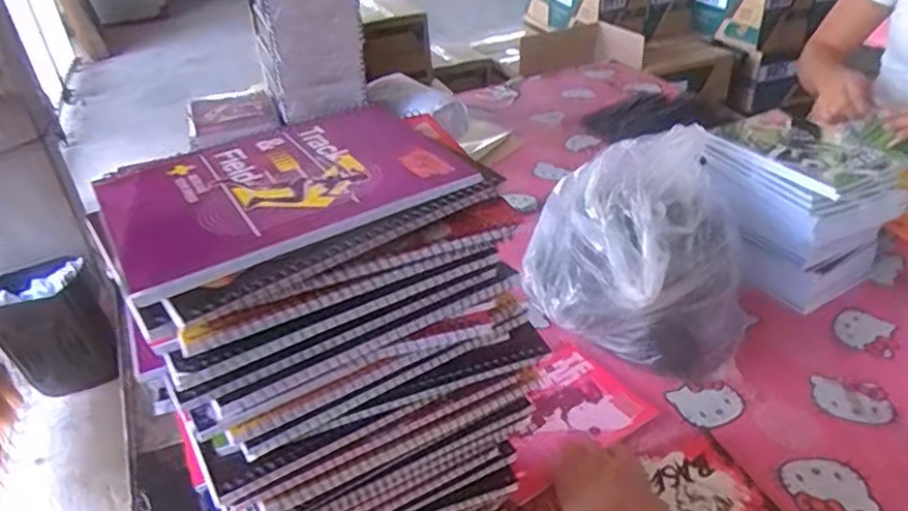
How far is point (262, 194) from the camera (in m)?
0.40
